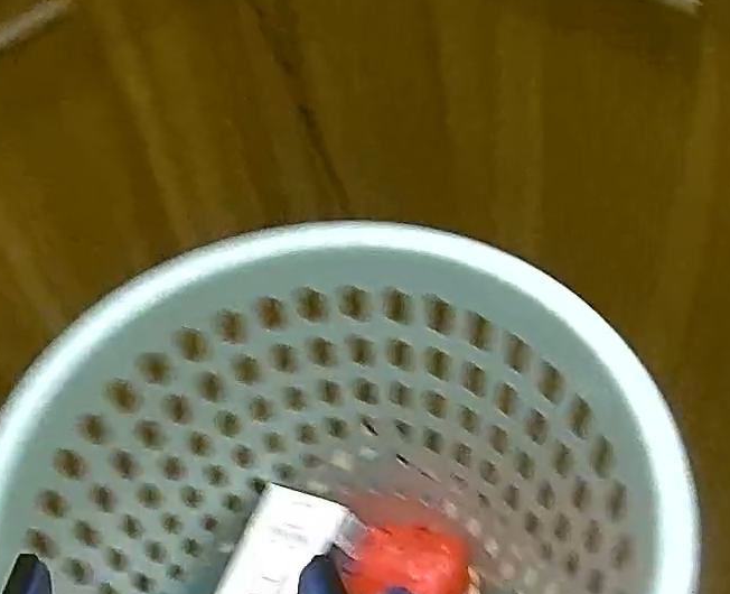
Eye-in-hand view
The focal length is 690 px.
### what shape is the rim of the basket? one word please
round

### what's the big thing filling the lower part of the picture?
it's a pale basket with lots of holes in its sides.

### Which is closer to where the photo was taken from, pixel 649,145 or the blue basket @ 647,469?
The blue basket @ 647,469.

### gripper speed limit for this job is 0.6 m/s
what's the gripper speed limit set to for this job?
it's 0.6 m/s

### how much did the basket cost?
i can't tell the price of the basket from a photo.

